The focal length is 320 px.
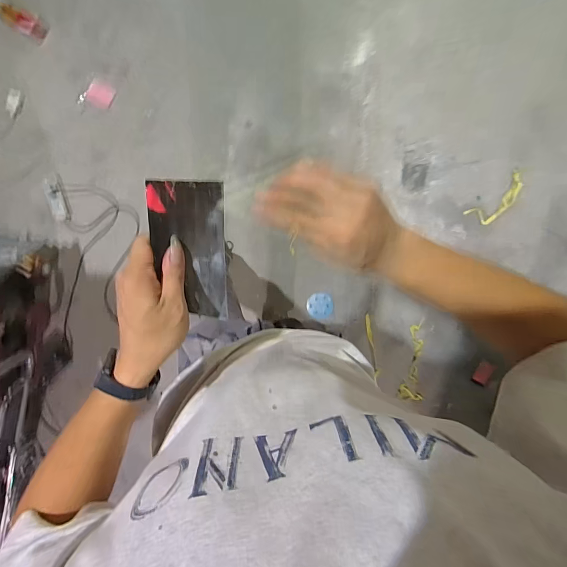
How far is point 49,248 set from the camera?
1268 millimetres

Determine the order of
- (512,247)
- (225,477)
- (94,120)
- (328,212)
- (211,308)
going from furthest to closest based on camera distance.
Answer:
(512,247)
(94,120)
(211,308)
(328,212)
(225,477)

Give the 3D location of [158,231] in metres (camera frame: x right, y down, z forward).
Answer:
(-0.121, -0.051, 0.303)

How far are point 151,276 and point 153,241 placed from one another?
0.035m

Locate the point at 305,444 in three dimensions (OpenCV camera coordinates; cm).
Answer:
(1.7, 12.8, 25.8)

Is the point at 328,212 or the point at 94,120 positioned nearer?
the point at 328,212

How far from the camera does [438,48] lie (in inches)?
54.36

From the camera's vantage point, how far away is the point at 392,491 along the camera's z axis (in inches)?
8.15

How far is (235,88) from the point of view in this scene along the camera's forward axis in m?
1.280

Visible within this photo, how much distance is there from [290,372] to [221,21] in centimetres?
149.1

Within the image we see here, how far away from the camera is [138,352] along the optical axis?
0.289 m

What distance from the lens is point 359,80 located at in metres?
1.344

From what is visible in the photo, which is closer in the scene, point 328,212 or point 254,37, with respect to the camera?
point 328,212

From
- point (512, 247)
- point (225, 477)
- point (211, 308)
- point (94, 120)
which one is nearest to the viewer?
point (225, 477)

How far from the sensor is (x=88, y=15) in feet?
4.026

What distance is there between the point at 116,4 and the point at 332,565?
1.790m

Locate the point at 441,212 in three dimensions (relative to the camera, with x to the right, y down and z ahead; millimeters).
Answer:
(710, -324, 1488)

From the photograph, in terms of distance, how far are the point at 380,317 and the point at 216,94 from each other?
1204 millimetres

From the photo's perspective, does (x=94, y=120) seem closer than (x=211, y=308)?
No

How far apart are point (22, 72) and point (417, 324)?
1970mm

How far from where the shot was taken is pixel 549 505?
0.651ft

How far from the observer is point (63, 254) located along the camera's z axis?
1.294m

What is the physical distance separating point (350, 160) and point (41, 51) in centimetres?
132.7
